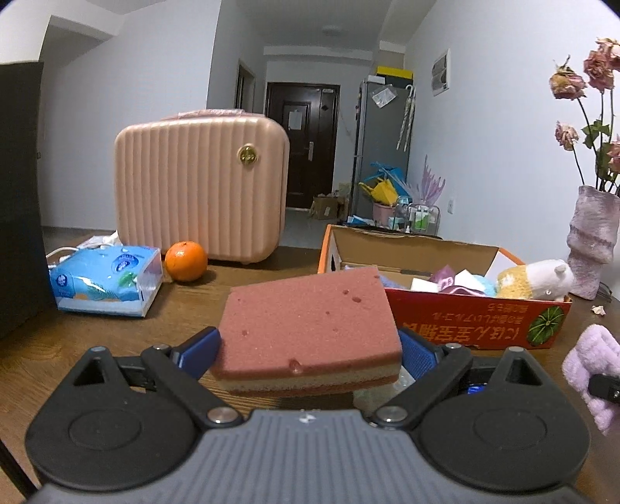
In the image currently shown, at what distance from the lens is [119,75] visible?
2.13m

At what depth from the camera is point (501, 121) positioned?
107.2 cm

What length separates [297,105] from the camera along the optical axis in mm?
4253

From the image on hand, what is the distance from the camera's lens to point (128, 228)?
441mm

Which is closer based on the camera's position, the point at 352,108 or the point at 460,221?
the point at 460,221

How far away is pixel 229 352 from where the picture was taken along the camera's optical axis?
0.14 metres

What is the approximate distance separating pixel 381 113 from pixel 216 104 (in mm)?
1681

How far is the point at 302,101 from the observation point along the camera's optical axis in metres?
4.23

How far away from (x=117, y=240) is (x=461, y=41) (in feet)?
7.14

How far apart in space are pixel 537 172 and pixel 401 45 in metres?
3.09

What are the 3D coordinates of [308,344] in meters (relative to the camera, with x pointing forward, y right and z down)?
(0.136, 0.000, 0.041)

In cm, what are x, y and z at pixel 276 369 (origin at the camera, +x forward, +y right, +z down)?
(12.8, -1.5, 5.1)

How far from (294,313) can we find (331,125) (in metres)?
4.75

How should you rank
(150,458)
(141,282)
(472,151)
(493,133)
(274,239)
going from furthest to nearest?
(472,151) > (493,133) > (274,239) > (141,282) > (150,458)

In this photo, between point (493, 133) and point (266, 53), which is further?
point (266, 53)

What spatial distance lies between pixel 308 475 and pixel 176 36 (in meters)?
3.26

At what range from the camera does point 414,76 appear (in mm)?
2484

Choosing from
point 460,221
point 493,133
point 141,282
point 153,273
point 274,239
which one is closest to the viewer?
point 141,282

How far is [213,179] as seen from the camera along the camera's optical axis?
0.41 meters

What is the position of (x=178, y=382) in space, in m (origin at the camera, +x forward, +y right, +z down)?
(0.073, -0.038, 0.036)

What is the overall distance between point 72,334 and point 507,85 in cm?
168.8

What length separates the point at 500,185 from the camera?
44.74 inches

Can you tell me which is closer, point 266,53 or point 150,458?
point 150,458
